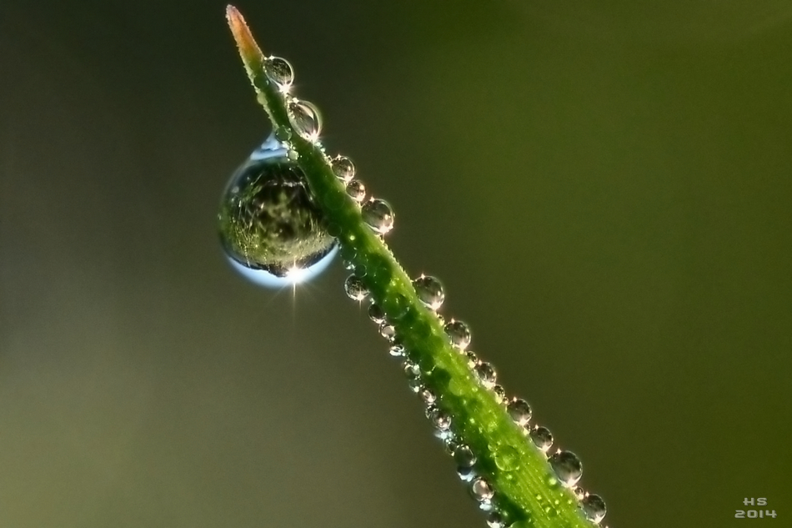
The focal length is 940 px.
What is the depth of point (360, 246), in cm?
1.9
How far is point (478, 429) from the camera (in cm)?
1.9
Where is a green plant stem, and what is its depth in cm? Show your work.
Position in the image: (423, 335)
Edges: (231, 6), (552, 527)
Size in the image = sqrt((552 - 231)^2 + (527 - 6)^2) = 612 px
Actual size ≈ 1.2 cm
Distance = focal length * actual size / size in the image = 940 * 1.2 / 612 = 1.8 cm
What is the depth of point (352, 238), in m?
0.02
